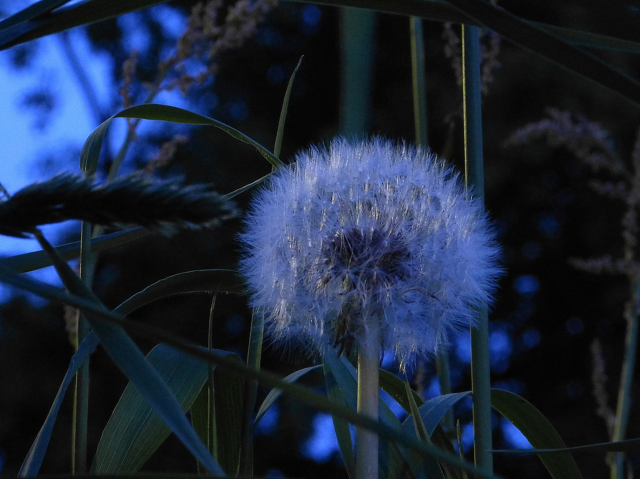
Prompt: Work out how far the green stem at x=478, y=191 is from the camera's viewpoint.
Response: 19 cm.

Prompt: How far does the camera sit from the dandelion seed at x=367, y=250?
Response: 18 cm.

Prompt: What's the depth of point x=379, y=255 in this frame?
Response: 18 cm.

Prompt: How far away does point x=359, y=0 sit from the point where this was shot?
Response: 15 cm.

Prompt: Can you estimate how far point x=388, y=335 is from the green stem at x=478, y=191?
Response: 4 cm.

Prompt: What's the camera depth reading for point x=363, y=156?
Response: 20 cm.

